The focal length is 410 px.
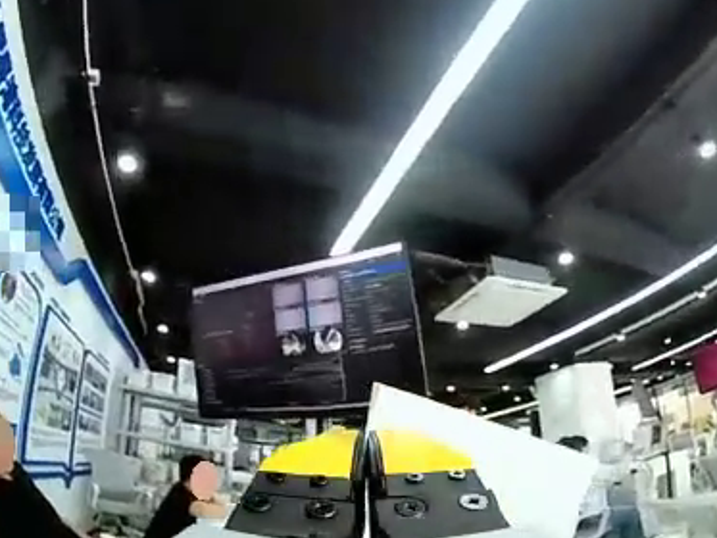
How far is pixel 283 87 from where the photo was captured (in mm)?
2160

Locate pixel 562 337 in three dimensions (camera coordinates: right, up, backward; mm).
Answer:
(2649, -919, -4765)

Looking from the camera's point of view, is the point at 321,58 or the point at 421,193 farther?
the point at 421,193

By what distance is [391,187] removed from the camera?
2.199m

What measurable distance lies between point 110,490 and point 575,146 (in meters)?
4.945

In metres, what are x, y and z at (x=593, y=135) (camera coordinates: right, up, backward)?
(1.566, 0.875, -2.268)

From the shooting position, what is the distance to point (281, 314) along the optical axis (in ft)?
3.049

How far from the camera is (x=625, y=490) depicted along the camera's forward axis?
2.332 meters

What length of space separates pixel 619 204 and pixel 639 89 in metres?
1.136

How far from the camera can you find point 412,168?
2.643 m

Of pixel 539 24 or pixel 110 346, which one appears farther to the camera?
pixel 110 346

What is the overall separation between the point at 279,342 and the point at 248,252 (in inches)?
108.81

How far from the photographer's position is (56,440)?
216.3cm

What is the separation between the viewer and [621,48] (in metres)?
1.684

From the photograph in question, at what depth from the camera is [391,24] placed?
71.34 inches

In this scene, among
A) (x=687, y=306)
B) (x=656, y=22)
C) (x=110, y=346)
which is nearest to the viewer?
(x=656, y=22)

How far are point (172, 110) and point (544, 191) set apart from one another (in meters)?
2.680

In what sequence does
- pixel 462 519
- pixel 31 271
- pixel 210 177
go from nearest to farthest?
pixel 462 519
pixel 31 271
pixel 210 177

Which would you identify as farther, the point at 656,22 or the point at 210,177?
the point at 210,177

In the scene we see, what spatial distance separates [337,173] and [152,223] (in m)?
1.739

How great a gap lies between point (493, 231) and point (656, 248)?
6.259ft

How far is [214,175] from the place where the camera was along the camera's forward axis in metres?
2.756

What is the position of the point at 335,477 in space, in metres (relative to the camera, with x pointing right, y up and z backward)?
(-0.005, -0.046, -0.081)
